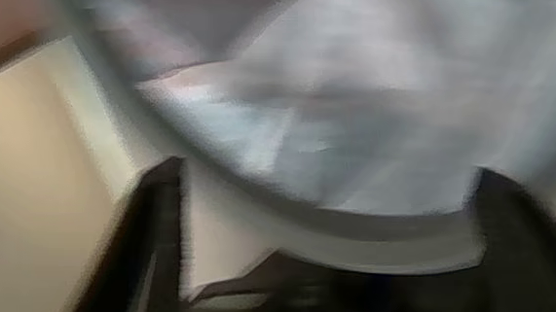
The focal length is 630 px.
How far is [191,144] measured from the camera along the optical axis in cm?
32.1

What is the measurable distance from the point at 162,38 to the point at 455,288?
0.341m

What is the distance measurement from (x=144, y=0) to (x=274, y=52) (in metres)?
0.069

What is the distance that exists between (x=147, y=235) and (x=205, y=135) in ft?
0.692

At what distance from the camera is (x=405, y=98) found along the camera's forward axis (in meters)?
0.297

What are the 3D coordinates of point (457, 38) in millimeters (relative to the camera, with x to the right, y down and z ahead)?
(84, -55, 300)

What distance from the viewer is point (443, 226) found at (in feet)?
0.797

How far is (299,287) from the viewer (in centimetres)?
51.3

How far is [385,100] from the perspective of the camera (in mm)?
300

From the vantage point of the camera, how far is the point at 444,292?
0.523 metres

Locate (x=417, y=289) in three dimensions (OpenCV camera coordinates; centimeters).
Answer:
(11.9, 11.5, 53.1)

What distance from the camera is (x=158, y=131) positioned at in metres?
0.327

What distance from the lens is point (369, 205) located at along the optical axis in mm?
279

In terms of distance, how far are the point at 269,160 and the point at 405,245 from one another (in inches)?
3.37

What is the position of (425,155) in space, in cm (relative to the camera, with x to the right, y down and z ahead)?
(6.4, 0.0, 27.3)

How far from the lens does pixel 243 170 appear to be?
0.312m
